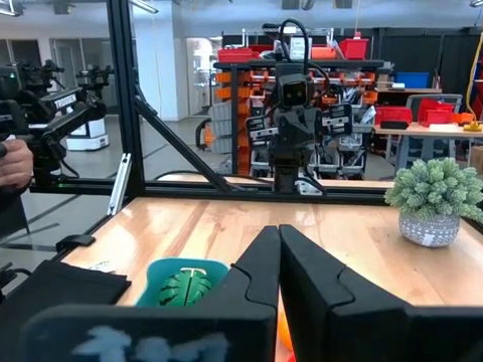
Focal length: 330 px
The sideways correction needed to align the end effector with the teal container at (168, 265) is 106 millimetres to the left.
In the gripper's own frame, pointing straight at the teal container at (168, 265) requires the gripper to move down.
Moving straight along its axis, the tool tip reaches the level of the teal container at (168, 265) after 248 millimetres.
